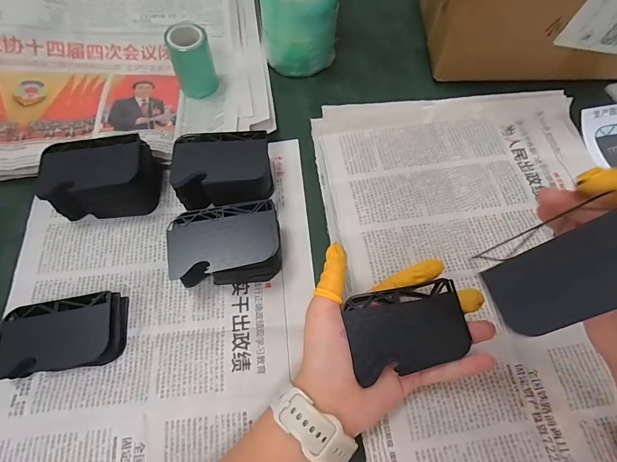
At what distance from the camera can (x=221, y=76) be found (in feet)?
1.355

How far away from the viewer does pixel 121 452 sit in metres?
0.257

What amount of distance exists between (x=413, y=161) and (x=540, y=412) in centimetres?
24.1

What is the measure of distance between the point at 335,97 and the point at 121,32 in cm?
25.7

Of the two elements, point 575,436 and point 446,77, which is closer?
point 575,436

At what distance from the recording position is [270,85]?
405mm

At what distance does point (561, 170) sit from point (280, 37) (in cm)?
32.5

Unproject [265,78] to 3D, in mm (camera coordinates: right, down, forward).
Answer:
(-50, -178, 408)

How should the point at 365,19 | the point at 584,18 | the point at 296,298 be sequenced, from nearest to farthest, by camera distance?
the point at 296,298
the point at 584,18
the point at 365,19

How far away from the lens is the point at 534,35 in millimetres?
360

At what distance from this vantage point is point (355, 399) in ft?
0.751

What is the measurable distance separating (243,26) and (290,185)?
0.718 feet

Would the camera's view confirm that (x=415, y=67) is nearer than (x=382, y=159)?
No

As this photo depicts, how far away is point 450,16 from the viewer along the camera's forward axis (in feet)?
1.191

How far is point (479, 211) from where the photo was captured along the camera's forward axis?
0.338 metres

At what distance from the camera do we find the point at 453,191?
0.349 m

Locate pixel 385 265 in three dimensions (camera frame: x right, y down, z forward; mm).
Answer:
(69, 31, 314)

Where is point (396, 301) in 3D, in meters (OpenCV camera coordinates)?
(0.064, 0.052, 0.255)

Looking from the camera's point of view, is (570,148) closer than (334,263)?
No

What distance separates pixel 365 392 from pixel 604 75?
44.5cm

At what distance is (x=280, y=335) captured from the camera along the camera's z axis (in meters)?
0.295

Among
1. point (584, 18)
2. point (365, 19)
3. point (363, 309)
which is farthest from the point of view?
point (365, 19)

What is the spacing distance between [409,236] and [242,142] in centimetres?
17.5
